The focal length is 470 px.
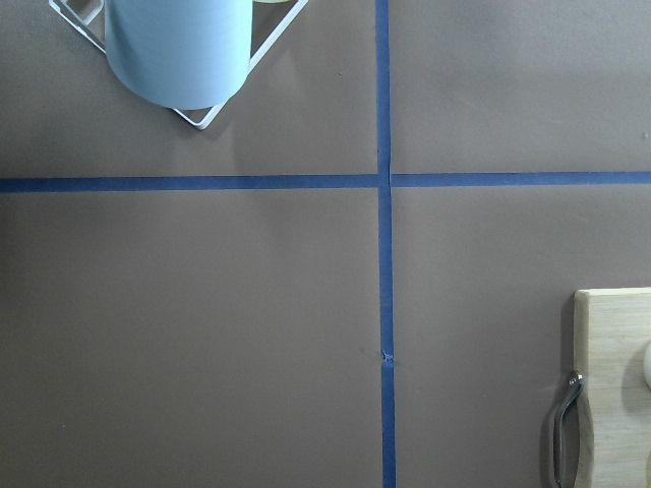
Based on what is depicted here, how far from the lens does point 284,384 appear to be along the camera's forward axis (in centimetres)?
34.7

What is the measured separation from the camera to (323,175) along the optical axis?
34.6cm

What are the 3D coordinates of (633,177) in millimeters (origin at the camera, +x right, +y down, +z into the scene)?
(237, -54, 364)

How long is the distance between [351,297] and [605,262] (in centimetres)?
19.9

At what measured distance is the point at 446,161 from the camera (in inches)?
13.87

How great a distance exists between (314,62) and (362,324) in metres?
0.195

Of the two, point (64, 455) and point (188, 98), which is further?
point (64, 455)

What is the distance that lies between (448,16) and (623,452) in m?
0.351

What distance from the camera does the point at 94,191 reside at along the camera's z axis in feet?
1.093

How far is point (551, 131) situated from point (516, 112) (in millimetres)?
31

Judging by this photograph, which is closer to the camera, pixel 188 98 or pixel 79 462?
pixel 188 98

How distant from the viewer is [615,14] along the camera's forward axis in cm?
35.9

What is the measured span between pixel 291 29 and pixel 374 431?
11.85 inches

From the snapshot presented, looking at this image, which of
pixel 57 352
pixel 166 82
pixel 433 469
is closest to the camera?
pixel 166 82

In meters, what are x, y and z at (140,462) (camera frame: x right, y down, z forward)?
(-0.133, 0.155, 0.340)

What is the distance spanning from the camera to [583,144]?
0.360 metres

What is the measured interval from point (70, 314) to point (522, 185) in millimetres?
342

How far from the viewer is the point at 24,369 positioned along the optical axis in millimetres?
332

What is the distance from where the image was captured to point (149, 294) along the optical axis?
33.8 centimetres

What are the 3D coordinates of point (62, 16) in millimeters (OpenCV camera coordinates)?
(-181, -159, 324)

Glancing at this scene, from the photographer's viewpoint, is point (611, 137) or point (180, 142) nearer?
point (180, 142)

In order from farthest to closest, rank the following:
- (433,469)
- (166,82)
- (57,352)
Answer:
(433,469)
(57,352)
(166,82)

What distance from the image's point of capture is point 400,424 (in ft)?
1.164
